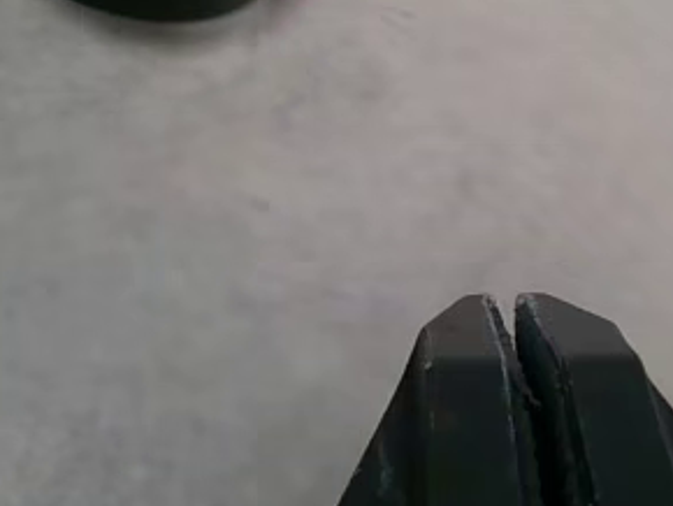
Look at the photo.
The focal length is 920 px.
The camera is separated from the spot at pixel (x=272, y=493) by 153mm.
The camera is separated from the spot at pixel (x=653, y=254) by 190mm.
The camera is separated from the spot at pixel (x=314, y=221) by 177mm.
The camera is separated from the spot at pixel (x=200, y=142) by 180mm.
